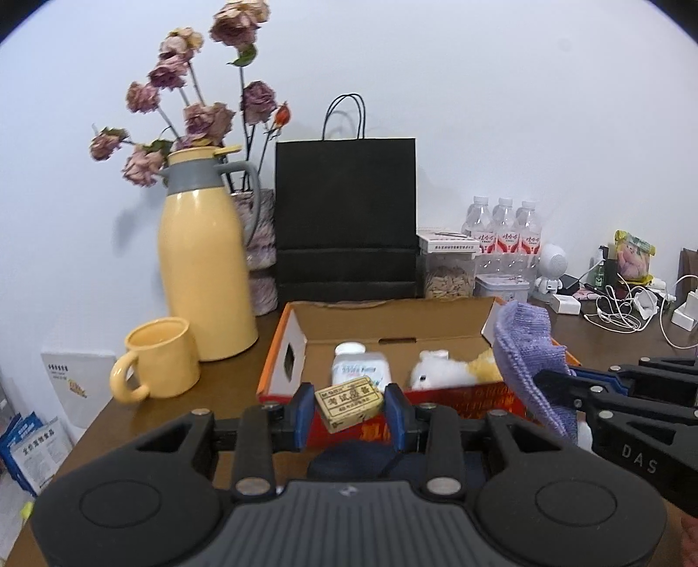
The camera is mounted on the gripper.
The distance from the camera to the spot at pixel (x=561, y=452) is 6.4 centimeters.
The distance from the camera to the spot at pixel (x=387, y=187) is 54.1 centimeters.
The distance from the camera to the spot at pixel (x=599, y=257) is 68.7 centimeters.
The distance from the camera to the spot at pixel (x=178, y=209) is 39.3 centimeters.
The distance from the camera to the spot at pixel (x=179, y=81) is 36.0 centimeters.
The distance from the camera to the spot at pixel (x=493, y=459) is 7.9 centimeters.
